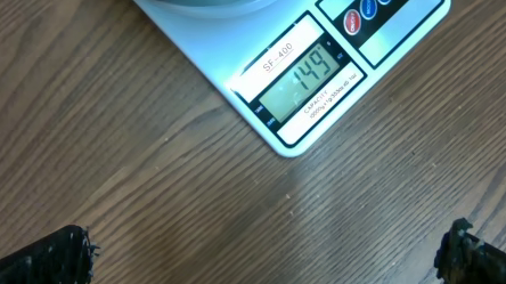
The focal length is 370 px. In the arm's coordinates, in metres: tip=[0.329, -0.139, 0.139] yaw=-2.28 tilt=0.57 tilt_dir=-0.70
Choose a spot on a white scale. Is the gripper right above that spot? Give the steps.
White scale: at (293, 49)
Going straight down, the gripper lands at: (270, 195)
Gap right in the image ≈ 0.013 m
Gap up in the image ≈ 0.090 m
Image right, in the arm's axes = (cos(yaw), sin(yaw)) = (cos(-2.28), sin(-2.28)) = (-0.651, -0.759)
Image up, in the arm's axes = (-sin(yaw), cos(yaw)) = (0.759, -0.651)
Move = gap right * image right + gap up * image up = 0.013 * (-0.651, -0.759) + 0.090 * (0.759, -0.651) = (0.060, -0.068) m
Target = tip + move = (0.329, -0.139) + (0.060, -0.068) = (0.389, -0.207) m
Distance to move = sqrt(0.060^2 + (-0.068)^2) = 0.091 m
Lined up (within 0.02 m)? 0.091 >= 0.02, so no
